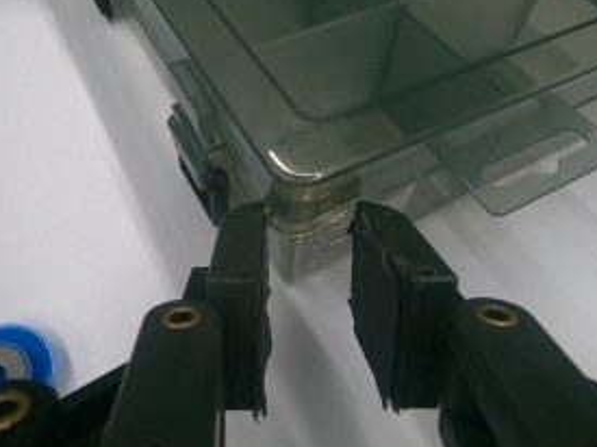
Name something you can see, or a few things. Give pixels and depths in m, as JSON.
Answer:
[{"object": "black latch", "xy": [205, 174], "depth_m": 0.114}]

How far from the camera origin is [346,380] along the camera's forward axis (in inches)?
4.78

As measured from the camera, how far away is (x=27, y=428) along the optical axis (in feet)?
0.166

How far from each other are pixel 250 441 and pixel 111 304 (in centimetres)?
5.2

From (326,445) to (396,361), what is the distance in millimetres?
51

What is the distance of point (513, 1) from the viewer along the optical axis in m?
0.144

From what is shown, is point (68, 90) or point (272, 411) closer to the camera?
point (272, 411)

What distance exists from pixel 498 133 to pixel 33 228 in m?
0.133

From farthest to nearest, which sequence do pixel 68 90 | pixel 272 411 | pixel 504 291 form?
pixel 68 90, pixel 504 291, pixel 272 411

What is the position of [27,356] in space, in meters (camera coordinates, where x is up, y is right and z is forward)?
(-0.033, -0.066, 0.112)

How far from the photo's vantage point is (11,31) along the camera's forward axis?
18.8 centimetres

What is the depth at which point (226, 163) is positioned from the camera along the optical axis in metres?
0.110

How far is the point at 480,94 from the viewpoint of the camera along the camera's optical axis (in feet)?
0.365

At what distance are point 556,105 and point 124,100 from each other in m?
0.138

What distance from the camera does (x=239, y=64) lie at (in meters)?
0.112

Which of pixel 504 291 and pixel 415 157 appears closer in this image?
pixel 415 157

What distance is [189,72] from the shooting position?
0.105 m

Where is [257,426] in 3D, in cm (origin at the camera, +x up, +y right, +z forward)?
(-4.9, -1.0, 11.4)
